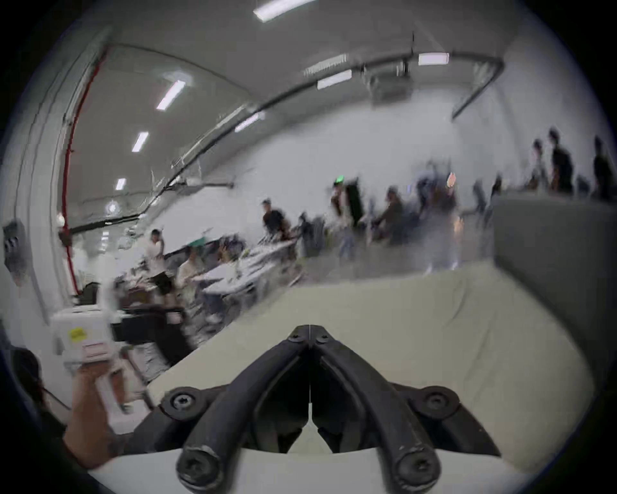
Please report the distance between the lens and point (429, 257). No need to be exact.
280 cm
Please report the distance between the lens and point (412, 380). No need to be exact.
46 cm
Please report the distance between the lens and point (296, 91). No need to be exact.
287 cm
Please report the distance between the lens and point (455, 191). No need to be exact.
531 cm
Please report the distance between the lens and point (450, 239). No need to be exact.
338 cm
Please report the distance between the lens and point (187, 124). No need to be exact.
409 cm
